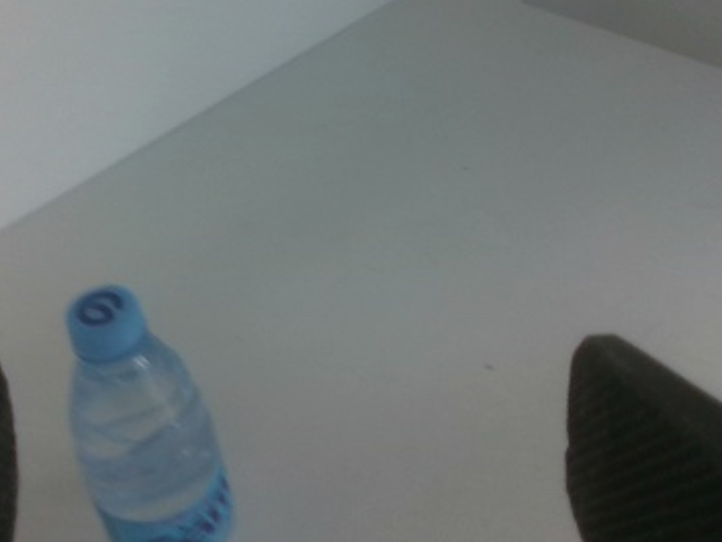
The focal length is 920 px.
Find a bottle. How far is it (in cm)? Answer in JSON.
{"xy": [142, 424], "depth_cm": 38.6}
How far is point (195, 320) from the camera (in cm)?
60.0
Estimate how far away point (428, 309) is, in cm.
58.0
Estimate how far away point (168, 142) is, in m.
0.76
